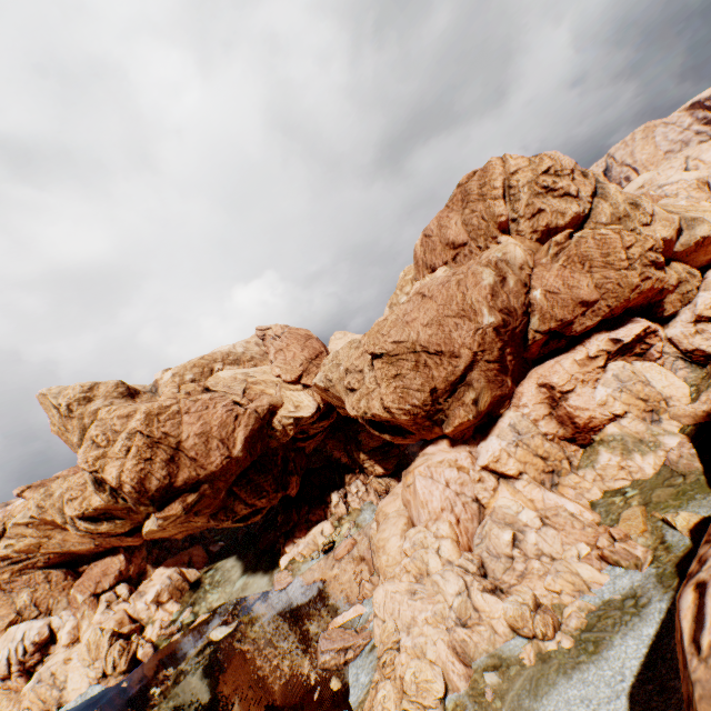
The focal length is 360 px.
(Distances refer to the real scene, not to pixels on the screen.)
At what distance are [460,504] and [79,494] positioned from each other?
63638 millimetres

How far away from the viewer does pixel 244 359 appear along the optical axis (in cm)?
6762

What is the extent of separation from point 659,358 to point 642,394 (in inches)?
232

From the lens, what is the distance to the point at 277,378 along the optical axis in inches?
2451

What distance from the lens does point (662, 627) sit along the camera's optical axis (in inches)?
728

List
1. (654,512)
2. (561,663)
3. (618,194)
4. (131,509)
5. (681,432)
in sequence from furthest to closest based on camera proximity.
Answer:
(131,509), (618,194), (681,432), (654,512), (561,663)

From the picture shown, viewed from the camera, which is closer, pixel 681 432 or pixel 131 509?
pixel 681 432

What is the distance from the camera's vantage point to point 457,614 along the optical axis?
970 inches

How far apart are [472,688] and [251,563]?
5661 cm

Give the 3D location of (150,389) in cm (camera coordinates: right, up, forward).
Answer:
(-3573, -591, 6197)

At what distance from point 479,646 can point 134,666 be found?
60163mm

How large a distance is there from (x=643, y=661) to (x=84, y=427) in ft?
206

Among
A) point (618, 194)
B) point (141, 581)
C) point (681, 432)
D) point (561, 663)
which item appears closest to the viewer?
point (561, 663)

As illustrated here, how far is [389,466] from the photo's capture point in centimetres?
7156

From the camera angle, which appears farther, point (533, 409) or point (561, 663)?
point (533, 409)

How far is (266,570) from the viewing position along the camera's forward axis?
6238 centimetres

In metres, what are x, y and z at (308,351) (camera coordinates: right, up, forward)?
(-8.74, 0.72, 65.81)

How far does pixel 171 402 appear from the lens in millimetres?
49594

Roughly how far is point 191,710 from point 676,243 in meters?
69.6

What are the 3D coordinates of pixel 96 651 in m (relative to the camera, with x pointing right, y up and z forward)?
(-39.90, -45.54, 54.69)

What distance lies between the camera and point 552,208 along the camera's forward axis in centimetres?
3956

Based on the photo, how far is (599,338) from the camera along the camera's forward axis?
37.2m
